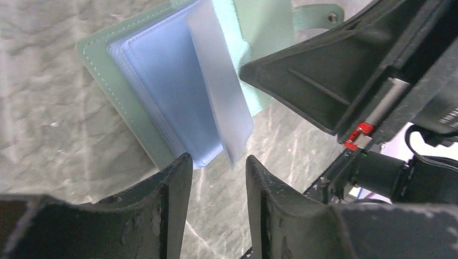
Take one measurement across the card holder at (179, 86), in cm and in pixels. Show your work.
Physical span ≈ 9.8 cm
Edge pixels: (141, 19), (204, 165)
Span in pixels = √((204 - 141)² + (165 - 19)²) = 159 px
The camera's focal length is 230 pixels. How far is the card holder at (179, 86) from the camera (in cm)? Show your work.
Depth = focal length · physical span / span in pixels = 230 · 9.8 / 159 = 14.2 cm
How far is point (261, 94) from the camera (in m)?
0.203
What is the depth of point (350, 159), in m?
0.359
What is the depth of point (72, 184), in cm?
12.7
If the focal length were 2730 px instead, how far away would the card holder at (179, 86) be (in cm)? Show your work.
Depth = focal length · physical span / span in pixels = 2730 · 9.8 / 159 = 168.3 cm
